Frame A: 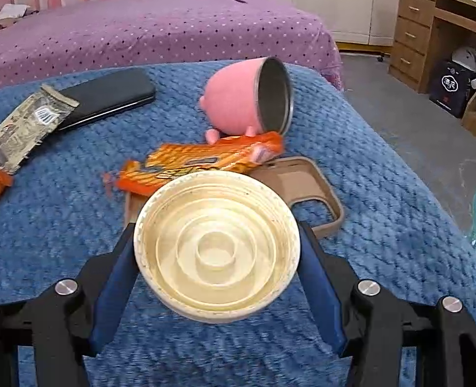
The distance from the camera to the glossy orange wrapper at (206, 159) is 217 millimetres.
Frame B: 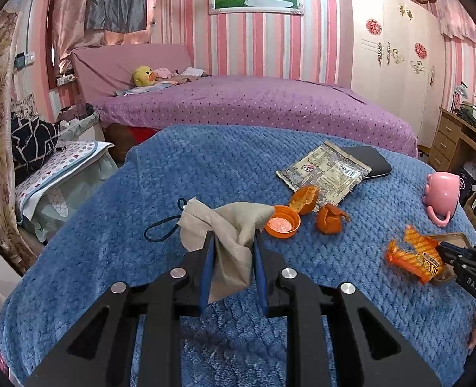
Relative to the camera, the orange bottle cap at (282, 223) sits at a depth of 210 millimetres.
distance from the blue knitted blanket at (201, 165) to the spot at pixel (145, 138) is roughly 980 millimetres
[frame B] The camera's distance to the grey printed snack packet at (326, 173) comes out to 262 millimetres.
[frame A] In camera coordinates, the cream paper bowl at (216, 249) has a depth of 103 millimetres.
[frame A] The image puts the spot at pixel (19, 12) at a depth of 1791 millimetres.
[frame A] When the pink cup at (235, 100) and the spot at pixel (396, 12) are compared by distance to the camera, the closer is the pink cup at (235, 100).
